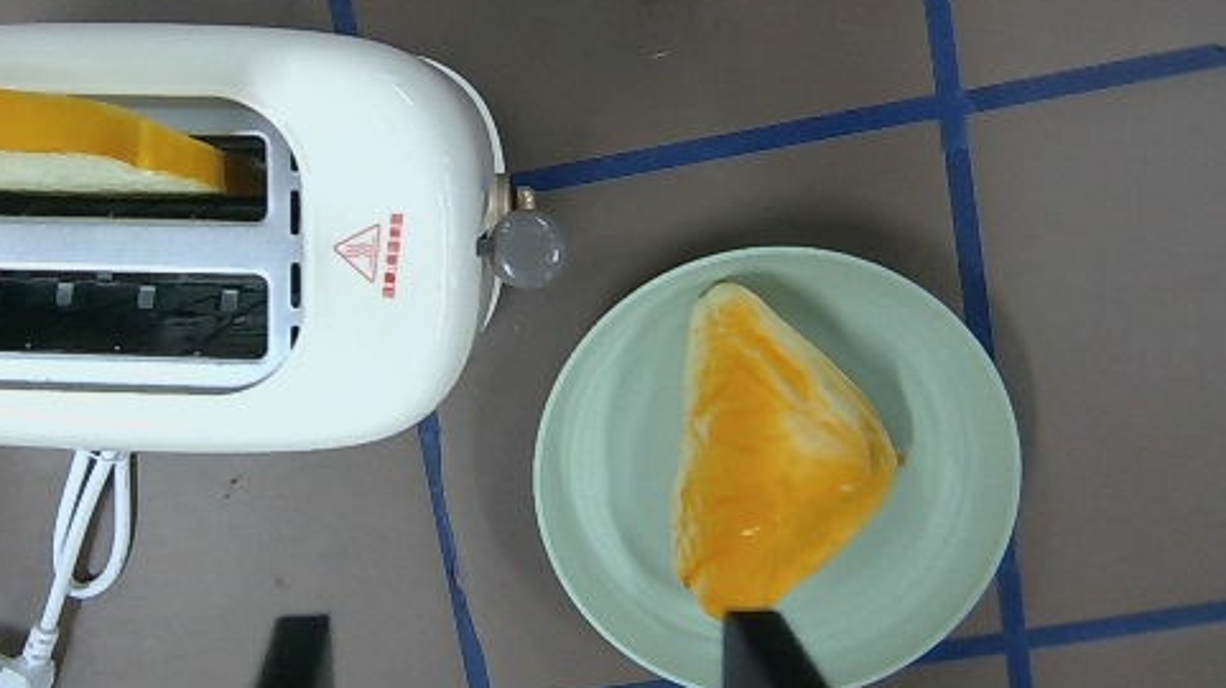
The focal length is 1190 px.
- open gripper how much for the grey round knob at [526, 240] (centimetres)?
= 2.3
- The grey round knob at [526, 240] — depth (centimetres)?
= 36.2
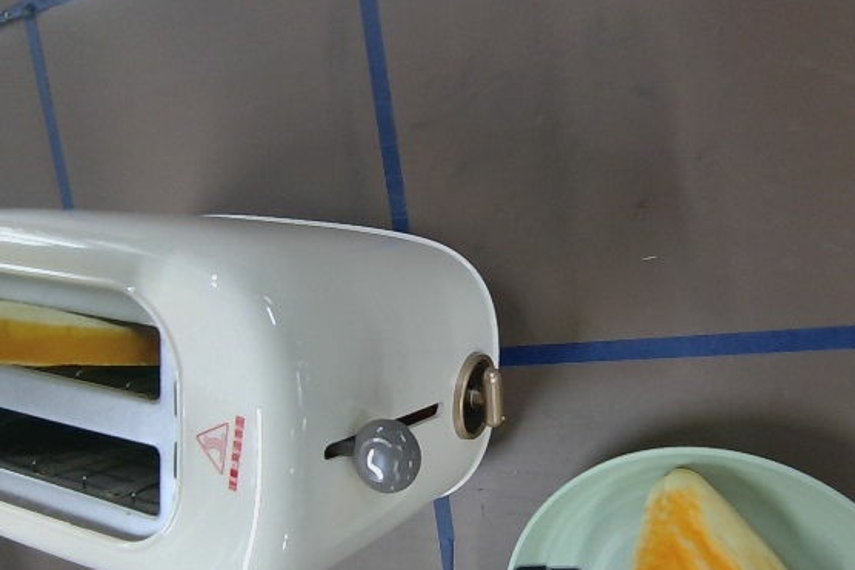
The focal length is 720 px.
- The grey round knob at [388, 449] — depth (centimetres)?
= 23.8
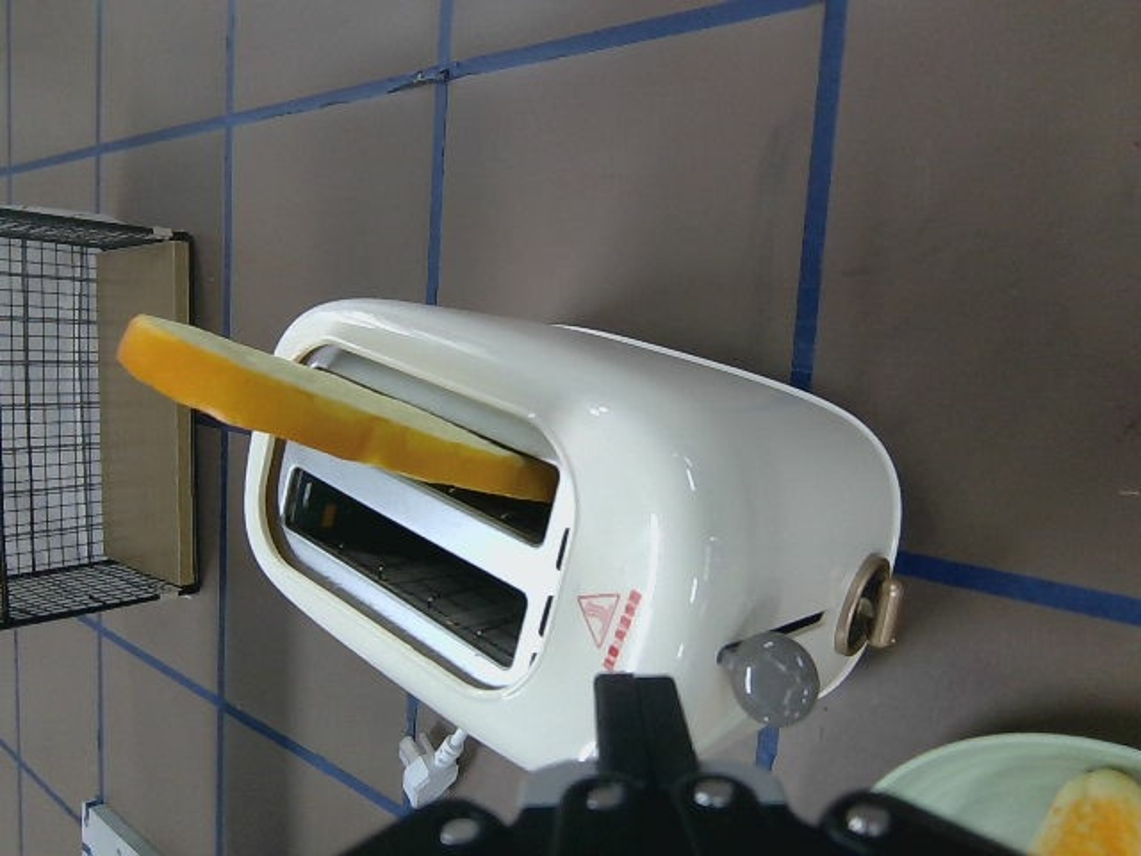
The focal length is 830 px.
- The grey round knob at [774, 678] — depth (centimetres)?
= 21.8
